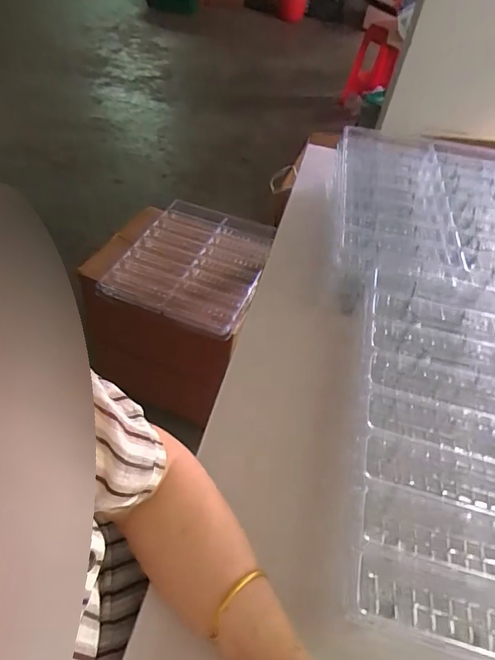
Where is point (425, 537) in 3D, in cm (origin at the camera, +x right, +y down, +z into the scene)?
(15.3, 18.0, 36.9)

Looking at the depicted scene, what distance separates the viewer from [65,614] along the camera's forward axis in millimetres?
254

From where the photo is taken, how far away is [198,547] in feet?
1.189

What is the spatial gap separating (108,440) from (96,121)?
273.9cm

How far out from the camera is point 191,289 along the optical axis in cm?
104.7

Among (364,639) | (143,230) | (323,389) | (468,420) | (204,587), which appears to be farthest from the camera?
(143,230)

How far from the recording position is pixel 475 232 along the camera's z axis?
0.681m

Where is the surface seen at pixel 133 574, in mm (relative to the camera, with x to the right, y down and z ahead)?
(-119, 256, 430)

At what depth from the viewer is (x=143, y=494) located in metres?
0.364

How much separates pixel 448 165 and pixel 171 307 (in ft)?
2.073

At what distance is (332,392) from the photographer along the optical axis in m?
0.548

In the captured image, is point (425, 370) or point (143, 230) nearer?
point (425, 370)

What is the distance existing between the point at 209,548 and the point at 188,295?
2.413 feet

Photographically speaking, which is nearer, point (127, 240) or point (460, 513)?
point (460, 513)

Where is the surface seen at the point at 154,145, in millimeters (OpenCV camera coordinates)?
(-527, -1040, 2444)

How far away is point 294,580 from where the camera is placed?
1.398 feet

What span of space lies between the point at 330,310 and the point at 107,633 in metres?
0.473

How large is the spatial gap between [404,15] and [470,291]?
6.120ft

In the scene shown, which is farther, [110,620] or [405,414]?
[405,414]

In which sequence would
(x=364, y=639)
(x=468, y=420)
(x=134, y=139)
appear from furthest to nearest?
(x=134, y=139) > (x=468, y=420) > (x=364, y=639)

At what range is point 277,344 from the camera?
628 mm

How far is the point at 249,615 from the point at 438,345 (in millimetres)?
359

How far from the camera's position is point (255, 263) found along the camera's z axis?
1166mm
